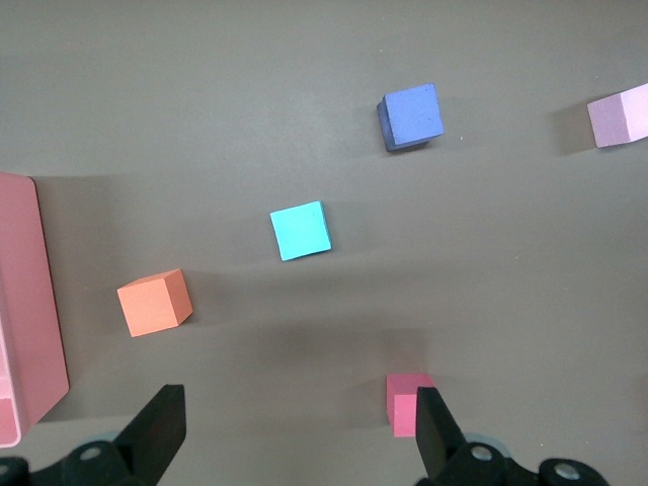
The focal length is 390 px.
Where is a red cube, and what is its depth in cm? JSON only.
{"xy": [407, 403], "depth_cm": 50.0}
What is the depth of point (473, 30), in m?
0.50
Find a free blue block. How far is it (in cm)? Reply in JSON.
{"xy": [303, 230], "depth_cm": 46.6}
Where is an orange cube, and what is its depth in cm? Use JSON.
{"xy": [154, 303], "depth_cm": 47.1}
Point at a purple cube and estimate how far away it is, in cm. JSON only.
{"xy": [614, 119], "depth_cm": 47.4}
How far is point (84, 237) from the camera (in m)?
0.52
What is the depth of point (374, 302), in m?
0.54
